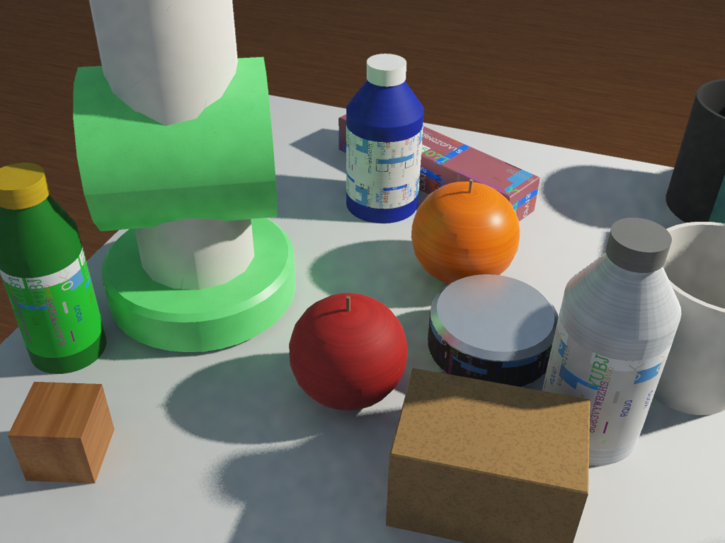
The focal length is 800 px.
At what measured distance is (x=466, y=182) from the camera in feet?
1.904

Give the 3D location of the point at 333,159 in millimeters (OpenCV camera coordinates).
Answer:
(-27, -105, 742)

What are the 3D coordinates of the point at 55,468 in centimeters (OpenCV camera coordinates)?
(-17.3, 11.1, 44.9)

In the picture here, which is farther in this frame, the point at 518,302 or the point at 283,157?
the point at 283,157

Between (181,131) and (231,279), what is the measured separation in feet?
0.398

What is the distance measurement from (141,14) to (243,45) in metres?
2.453

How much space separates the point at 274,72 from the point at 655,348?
2339 mm

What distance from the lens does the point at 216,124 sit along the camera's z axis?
0.466 metres

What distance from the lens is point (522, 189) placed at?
64.4 centimetres

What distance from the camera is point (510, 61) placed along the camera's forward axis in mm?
2694

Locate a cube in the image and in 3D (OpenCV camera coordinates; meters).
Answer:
(62, 432), at (-0.164, 0.088, 0.434)

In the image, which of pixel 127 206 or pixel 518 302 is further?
pixel 518 302

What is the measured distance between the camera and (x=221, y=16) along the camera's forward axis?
1.473ft

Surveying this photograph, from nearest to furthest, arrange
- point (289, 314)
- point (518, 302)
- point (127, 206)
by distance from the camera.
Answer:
1. point (127, 206)
2. point (518, 302)
3. point (289, 314)

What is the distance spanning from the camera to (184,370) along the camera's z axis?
20.77 inches

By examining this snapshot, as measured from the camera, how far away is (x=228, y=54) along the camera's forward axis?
46.5 centimetres

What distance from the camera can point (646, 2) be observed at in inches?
124.12

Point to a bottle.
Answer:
(616, 336)

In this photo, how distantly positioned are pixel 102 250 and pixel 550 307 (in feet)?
1.139
